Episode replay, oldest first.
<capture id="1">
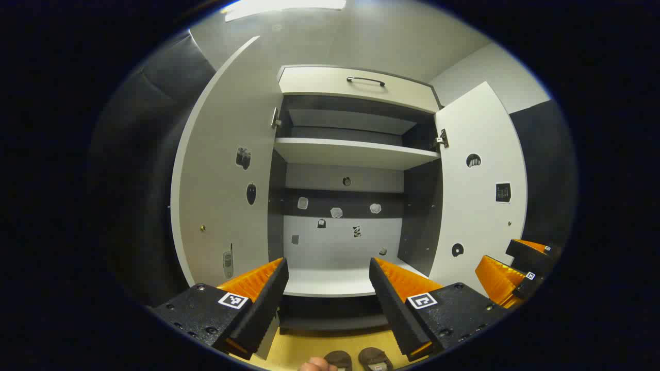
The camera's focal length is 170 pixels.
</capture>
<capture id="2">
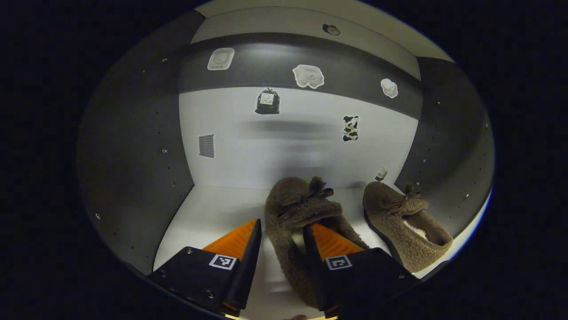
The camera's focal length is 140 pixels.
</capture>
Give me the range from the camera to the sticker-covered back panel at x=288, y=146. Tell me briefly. I'd estimate 22.3 centimetres.
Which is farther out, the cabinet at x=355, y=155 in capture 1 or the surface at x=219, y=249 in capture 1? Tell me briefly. the cabinet at x=355, y=155 in capture 1
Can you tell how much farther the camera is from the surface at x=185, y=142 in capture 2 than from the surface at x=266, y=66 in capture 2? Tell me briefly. Around 4.9 centimetres deeper.
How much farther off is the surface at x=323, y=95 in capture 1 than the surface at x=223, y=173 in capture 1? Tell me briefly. The surface at x=323, y=95 in capture 1 is 21.0 centimetres farther back.
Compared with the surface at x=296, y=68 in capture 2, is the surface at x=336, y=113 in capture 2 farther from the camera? yep
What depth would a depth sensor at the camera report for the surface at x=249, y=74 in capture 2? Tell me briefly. It's 15.9 centimetres away.
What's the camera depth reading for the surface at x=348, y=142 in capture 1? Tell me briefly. It's 39.7 centimetres away.
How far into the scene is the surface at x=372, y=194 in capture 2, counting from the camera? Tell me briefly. The depth is 19.3 centimetres.
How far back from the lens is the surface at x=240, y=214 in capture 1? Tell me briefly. Its depth is about 22.8 centimetres.
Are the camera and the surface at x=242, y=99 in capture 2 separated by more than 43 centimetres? nope
